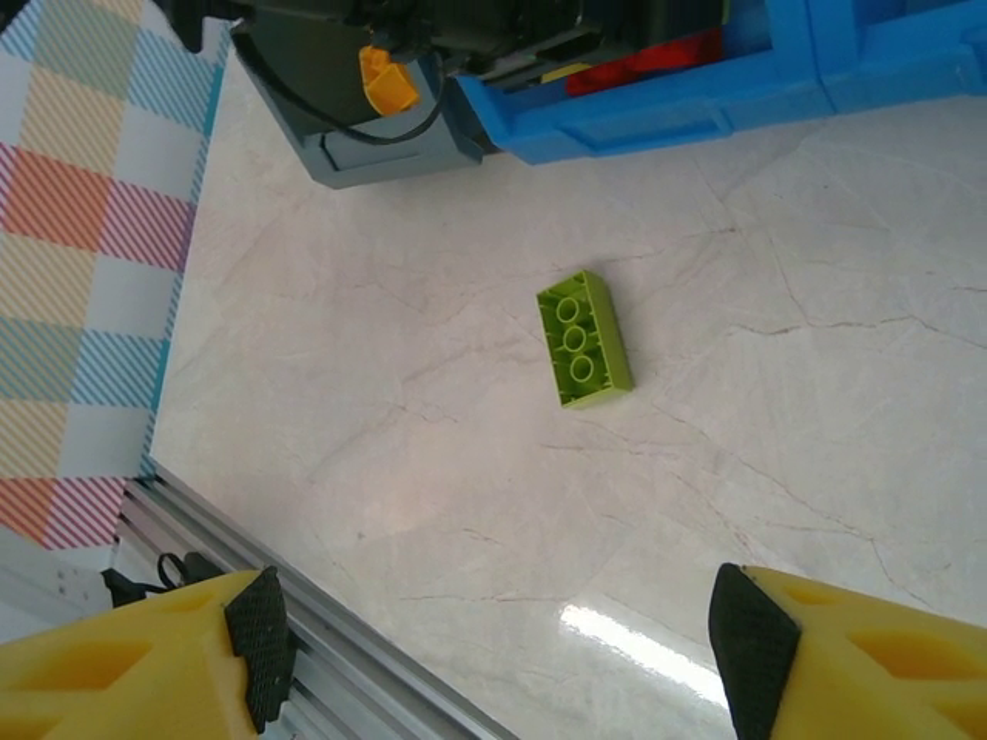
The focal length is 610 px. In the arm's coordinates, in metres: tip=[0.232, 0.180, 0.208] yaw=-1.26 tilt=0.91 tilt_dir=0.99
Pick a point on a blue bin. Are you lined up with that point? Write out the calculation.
Blue bin: at (765, 84)
Where the gripper would land, going straight down: (809, 532)
Offset right in the picture ≈ 0.015 m, after correcting for the viewing angle (in raw pixels, the point is left of the landing spot)
Offset up in the picture ≈ 0.165 m
Picture right, in the arm's axes = (cos(yaw), sin(yaw)) = (cos(-1.26), sin(-1.26)) = (0.306, -0.952)
Picture up, in the arm's axes = (-sin(yaw), cos(yaw)) = (0.952, 0.306)
Move = offset right * picture right + offset up * picture up = 0.015 * (0.306, -0.952) + 0.165 * (0.952, 0.306) = (0.162, 0.036) m
Goal = tip + move = (0.232, 0.180) + (0.162, 0.036) = (0.394, 0.216) m
Distance to move = sqrt(0.162^2 + 0.036^2) = 0.166 m
Lined up (within 0.02 m)? 0.166 >= 0.02, so no
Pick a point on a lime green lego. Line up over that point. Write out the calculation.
Lime green lego: at (588, 353)
Where the gripper would land, going straight down: (809, 532)
Offset right in the picture ≈ -0.087 m
Offset up in the picture ≈ 0.085 m
Picture right, in the arm's axes = (cos(yaw), sin(yaw)) = (cos(-1.26), sin(-1.26)) = (0.306, -0.952)
Picture up, in the arm's axes = (-sin(yaw), cos(yaw)) = (0.952, 0.306)
Move = offset right * picture right + offset up * picture up = -0.087 * (0.306, -0.952) + 0.085 * (0.952, 0.306) = (0.054, 0.109) m
Goal = tip + move = (0.232, 0.180) + (0.054, 0.109) = (0.286, 0.289) m
Distance to move = sqrt(0.054^2 + 0.109^2) = 0.122 m
Lined up before the move (within 0.02 m)? 0.122 >= 0.02, so no
